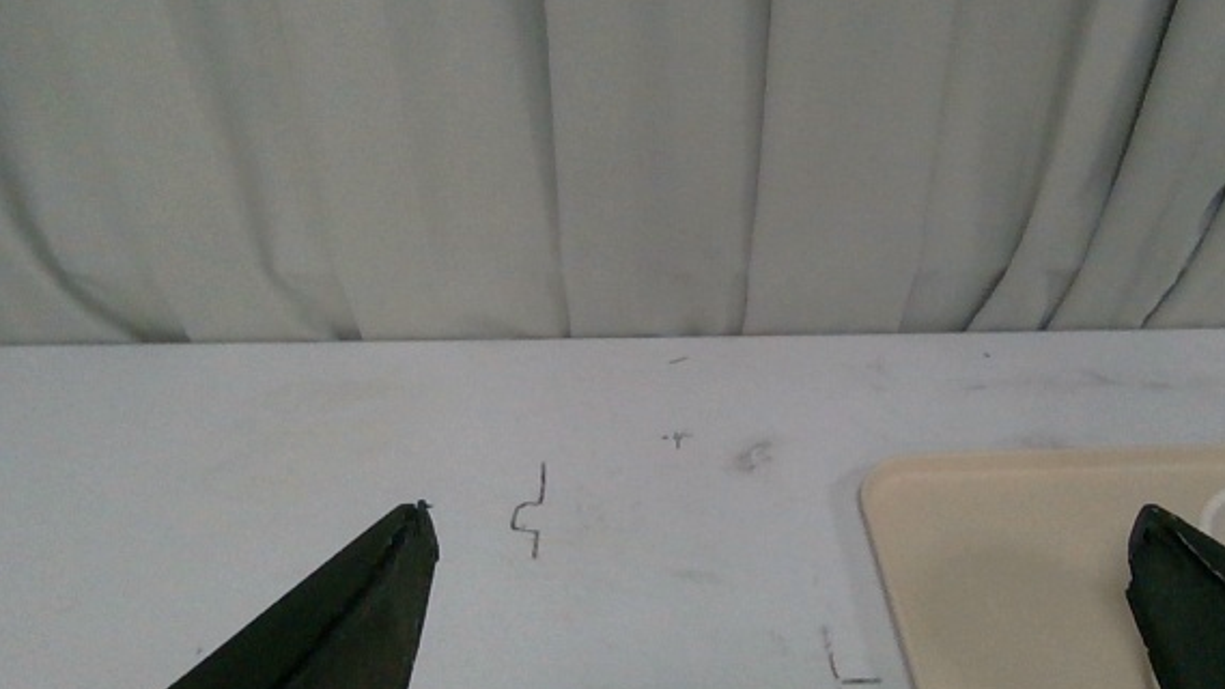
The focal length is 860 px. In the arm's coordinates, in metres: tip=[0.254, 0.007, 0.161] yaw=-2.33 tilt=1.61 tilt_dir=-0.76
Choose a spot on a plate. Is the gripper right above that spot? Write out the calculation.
Plate: at (1010, 584)
Where the gripper would land: below the picture
Gap right in the picture ≈ 0.153 m
Gap up in the picture ≈ 0.221 m
Picture right, in the arm's axes = (cos(yaw), sin(yaw)) = (cos(-2.33), sin(-2.33)) = (-0.688, -0.725)
Picture up, in the arm's axes = (-sin(yaw), cos(yaw)) = (0.725, -0.688)
Move = gap right × picture right + gap up × picture up = 0.153 × (-0.688, -0.725) + 0.221 × (0.725, -0.688) = (0.055, -0.263) m
Goal = tip + move = (0.254, 0.007) + (0.055, -0.263) = (0.309, -0.256) m
Distance to move = √(0.055² + (-0.263)²) = 0.269 m
Lined up (within 0.02 m)? 0.269 ≥ 0.02, so no
